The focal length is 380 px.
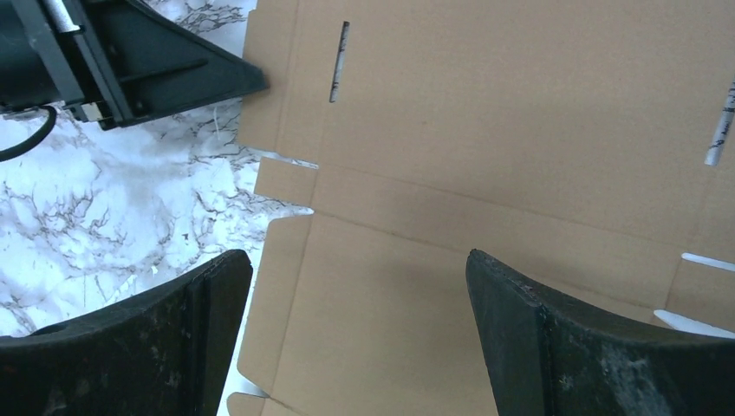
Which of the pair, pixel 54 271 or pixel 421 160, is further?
pixel 54 271

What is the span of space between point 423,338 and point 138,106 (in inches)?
8.44

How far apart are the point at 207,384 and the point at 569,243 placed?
0.173 meters

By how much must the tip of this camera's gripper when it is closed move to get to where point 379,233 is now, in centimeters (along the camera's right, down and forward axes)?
(1.1, -0.5, 8.1)

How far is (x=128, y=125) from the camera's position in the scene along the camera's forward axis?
0.699ft

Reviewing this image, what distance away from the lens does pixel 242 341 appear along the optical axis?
267 mm

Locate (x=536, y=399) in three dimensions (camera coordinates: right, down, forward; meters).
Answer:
(0.038, 0.043, 0.086)

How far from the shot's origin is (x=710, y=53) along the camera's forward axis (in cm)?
16.7

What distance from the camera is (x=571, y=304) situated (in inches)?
3.47

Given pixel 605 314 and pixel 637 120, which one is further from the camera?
pixel 637 120

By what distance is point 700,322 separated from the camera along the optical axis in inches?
6.67

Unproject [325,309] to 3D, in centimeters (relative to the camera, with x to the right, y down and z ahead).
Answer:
(-2.9, 6.5, 24.5)

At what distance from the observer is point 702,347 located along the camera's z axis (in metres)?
0.043

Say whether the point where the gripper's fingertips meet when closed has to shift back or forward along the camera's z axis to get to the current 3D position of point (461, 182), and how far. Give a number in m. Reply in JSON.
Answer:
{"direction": "forward", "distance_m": 0.061}

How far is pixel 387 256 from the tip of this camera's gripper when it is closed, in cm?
8.1

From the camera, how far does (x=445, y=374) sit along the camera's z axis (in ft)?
0.707

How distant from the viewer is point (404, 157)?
8.78 inches

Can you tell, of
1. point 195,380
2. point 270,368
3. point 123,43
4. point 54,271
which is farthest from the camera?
point 54,271

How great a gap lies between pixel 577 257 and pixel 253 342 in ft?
0.710

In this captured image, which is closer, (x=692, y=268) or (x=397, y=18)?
(x=692, y=268)

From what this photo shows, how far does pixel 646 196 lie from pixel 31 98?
0.324 meters

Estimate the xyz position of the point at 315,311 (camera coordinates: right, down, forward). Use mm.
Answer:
(-36, 67, 248)

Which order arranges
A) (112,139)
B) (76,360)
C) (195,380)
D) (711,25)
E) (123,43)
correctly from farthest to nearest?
(112,139) > (123,43) > (711,25) > (195,380) > (76,360)

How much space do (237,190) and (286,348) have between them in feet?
0.385

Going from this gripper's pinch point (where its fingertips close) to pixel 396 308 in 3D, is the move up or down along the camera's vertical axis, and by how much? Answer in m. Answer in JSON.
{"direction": "down", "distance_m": 0.040}

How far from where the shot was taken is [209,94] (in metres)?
0.231
